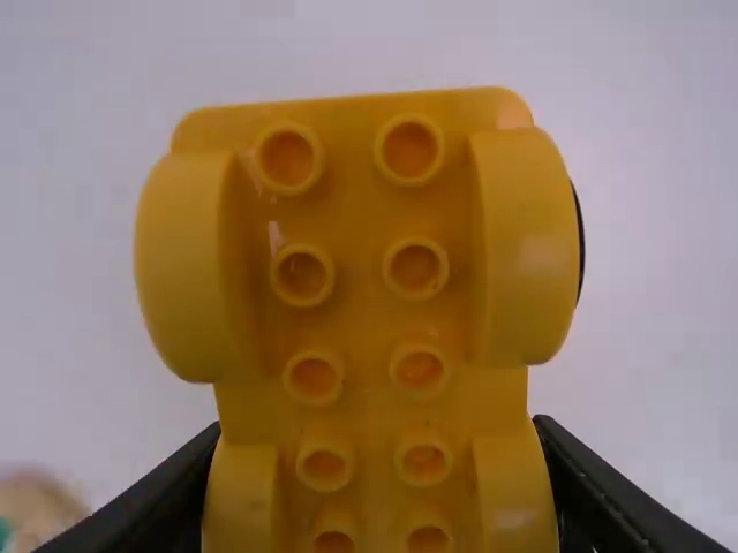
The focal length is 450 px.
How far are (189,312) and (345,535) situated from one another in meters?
0.044

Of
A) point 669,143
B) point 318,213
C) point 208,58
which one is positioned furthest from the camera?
point 208,58

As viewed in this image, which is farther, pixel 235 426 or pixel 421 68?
pixel 421 68

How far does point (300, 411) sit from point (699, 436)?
247 millimetres

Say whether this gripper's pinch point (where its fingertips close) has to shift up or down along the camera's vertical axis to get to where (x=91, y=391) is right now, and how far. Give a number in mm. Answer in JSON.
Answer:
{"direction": "down", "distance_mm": 35}

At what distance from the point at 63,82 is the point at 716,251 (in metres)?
0.354

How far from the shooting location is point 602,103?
0.692ft

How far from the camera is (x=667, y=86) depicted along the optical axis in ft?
0.676

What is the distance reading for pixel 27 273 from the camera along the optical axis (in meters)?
0.272

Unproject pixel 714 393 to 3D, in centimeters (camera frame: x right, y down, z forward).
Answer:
(17.0, 5.7, 22.6)

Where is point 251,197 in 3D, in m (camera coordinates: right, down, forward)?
(-0.018, -0.012, 0.063)

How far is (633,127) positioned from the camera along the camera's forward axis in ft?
0.691

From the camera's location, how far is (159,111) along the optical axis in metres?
0.243

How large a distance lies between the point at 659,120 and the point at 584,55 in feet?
0.152

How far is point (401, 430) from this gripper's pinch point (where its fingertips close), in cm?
2.8

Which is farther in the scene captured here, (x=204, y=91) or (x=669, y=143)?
(x=204, y=91)

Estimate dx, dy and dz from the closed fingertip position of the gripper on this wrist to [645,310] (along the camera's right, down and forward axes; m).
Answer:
(0.133, -0.020, 0.129)

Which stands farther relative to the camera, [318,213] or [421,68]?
[421,68]

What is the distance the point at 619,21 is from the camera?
0.204 meters

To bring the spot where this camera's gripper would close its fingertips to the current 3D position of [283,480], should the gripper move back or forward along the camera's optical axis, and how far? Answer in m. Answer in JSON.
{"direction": "back", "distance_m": 0.022}

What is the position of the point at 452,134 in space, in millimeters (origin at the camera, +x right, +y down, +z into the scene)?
(10, -20, 60)

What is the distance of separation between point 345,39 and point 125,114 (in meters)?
0.129

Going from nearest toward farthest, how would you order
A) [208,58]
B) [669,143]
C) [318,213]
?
1. [318,213]
2. [669,143]
3. [208,58]

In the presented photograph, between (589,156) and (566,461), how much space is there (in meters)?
0.186

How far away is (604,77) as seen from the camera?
8.23 inches

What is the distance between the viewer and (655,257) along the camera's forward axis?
219 millimetres

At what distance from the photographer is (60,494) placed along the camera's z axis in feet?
0.938
